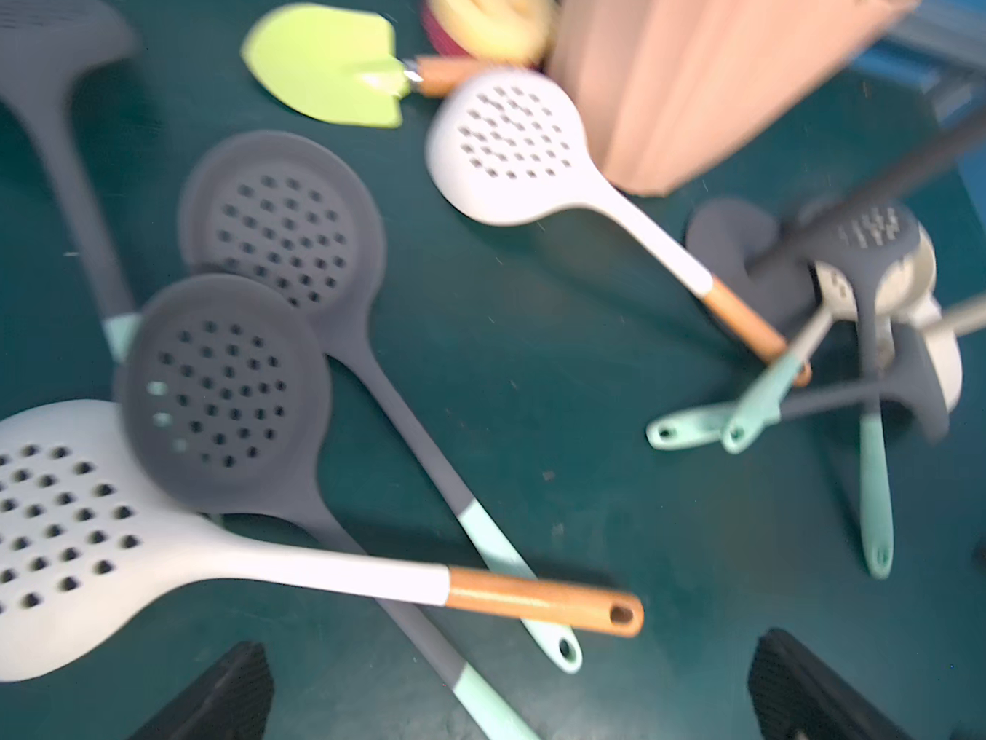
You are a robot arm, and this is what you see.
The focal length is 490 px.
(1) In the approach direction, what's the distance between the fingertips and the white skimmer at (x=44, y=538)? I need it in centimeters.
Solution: 7.7cm ahead.
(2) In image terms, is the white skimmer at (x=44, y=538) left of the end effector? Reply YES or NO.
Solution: YES
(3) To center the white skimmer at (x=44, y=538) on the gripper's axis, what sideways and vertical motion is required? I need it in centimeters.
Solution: Go 17.7cm to the left and 4.9cm down.
